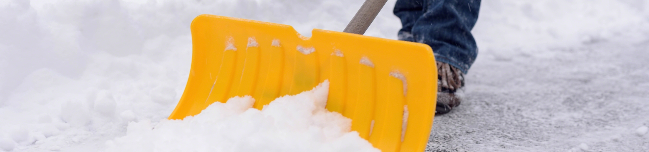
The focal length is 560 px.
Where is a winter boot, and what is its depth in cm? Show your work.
Location: (448, 87)
Endpoints: (445, 113), (450, 65)
Apparent size = √((450 − 445)² + (113 − 65)²) = 48 px
True size ≈ 12.5 cm
Depth = focal length × true size ÷ apparent size = 560 × 12.5 ÷ 48 = 145.8 cm
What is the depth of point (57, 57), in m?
1.459
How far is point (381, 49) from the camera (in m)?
1.027
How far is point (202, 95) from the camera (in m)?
1.272
